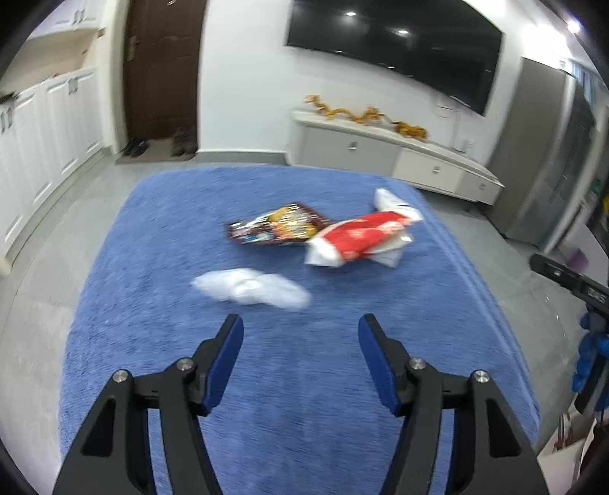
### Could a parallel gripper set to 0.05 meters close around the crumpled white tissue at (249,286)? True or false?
True.

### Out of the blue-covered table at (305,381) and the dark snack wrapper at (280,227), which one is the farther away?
dark snack wrapper

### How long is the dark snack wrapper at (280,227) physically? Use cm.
11.8

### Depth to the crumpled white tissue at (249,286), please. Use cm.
20.9

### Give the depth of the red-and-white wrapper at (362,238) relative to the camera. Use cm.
24.4

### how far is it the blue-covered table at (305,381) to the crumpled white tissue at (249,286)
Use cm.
9.9

